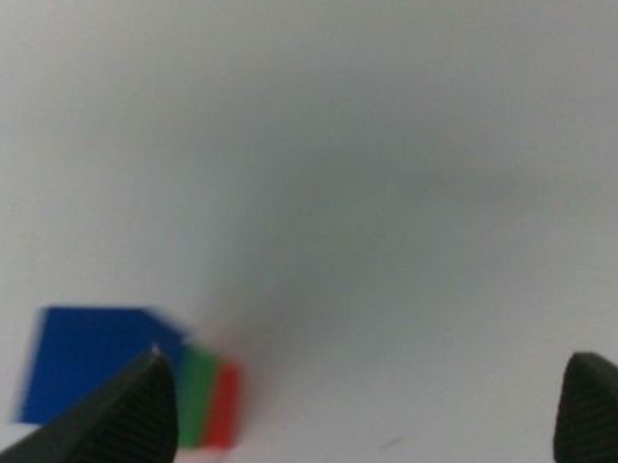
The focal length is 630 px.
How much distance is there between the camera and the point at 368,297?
1.430 ft

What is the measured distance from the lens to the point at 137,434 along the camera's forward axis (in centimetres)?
10.2

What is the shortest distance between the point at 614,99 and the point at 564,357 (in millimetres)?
207

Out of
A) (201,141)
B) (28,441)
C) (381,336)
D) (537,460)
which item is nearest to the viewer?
(28,441)

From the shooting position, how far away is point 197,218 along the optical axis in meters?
0.475

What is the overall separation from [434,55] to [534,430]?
0.298m

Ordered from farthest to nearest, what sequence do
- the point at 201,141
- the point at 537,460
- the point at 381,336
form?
the point at 201,141
the point at 381,336
the point at 537,460

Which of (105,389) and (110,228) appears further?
(110,228)

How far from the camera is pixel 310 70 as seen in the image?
1.704ft

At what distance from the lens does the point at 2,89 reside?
0.540m

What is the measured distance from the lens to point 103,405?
0.096 metres

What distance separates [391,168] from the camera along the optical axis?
47.8 centimetres

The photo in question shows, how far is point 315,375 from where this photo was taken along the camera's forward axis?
0.418 m

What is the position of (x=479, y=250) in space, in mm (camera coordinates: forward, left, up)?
(441, -120, -13)

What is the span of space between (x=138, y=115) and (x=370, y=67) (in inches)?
7.54

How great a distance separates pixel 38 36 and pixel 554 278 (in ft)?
1.533

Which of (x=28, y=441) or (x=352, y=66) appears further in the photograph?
(x=352, y=66)

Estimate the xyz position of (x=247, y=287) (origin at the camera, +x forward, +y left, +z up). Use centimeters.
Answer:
(45.0, 4.4, -4.0)

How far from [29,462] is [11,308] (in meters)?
0.419

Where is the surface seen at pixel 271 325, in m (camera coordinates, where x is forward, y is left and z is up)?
(0.437, 0.026, -0.065)

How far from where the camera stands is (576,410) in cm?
10.8

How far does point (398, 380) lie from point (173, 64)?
0.315m

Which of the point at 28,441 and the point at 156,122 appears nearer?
the point at 28,441
